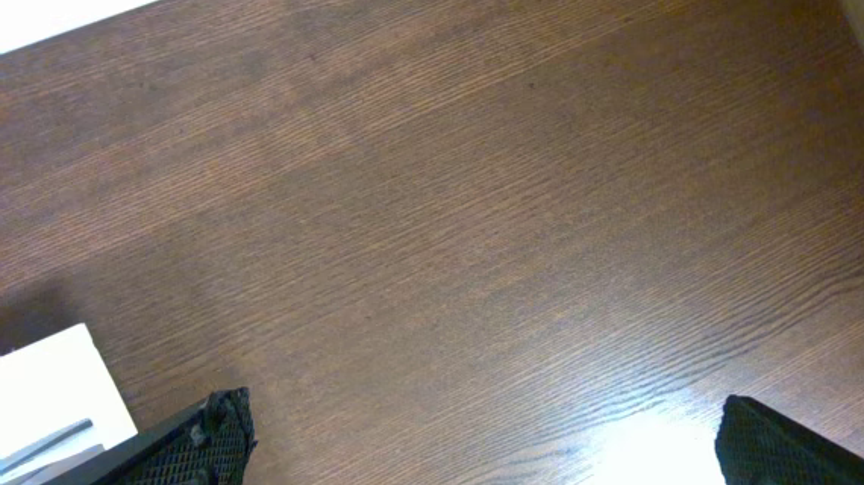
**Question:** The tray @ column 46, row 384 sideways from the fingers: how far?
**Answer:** 27.5 centimetres to the left

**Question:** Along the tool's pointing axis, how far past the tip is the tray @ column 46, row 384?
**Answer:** 16.7 centimetres

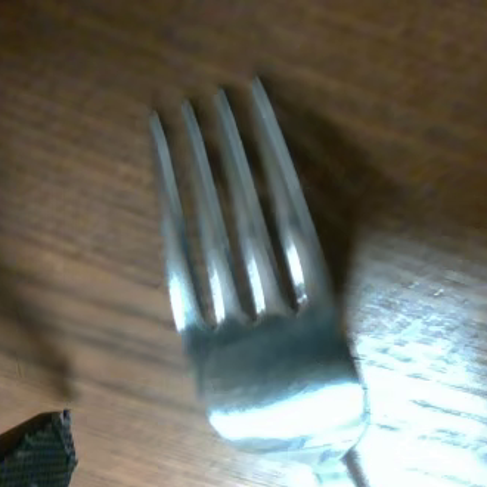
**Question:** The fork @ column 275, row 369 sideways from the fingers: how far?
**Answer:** 0.3 centimetres to the left

